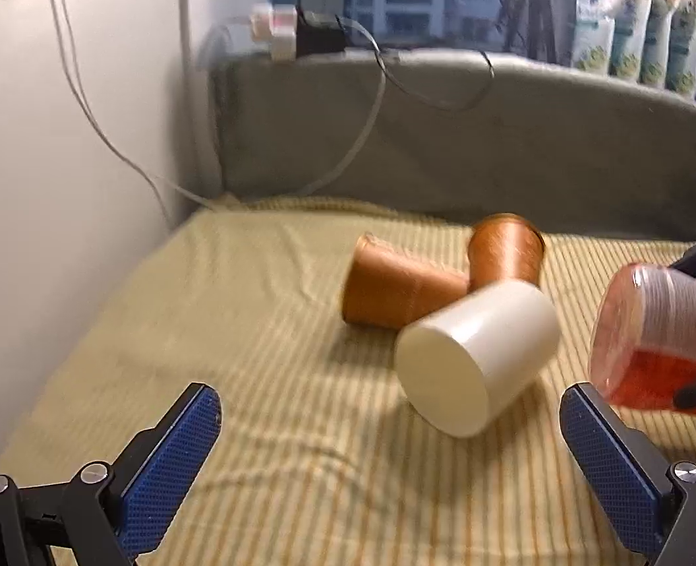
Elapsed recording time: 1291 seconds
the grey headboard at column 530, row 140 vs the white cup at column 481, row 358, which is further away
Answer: the grey headboard
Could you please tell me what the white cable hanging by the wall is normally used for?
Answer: A cable like that is normally used to carry power or data to a device.
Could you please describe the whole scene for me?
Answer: A gripper with blue-padded fingers is held over a striped, yellowish cloth, where a few cylindrical objects lie close together and a clear container with something red in it is at the right. Behind them is a grey panel with cables by the wall. A window and some packages can be seen at the top.
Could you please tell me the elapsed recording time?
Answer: 1291 seconds
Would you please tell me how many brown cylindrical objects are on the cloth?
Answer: There are two brown cylindrical objects on the cloth.
